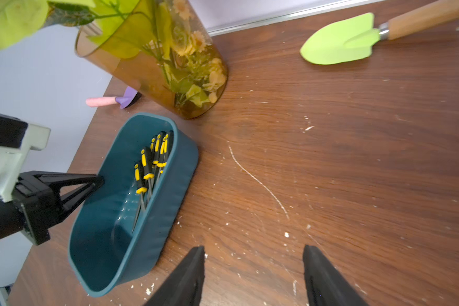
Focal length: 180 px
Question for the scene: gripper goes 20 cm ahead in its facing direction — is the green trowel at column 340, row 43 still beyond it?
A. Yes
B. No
A.
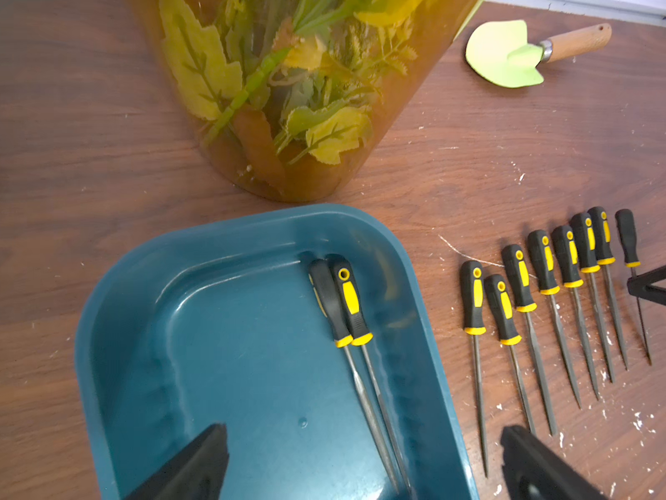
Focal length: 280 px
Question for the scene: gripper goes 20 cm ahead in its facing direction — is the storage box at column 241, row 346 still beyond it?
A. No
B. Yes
A.
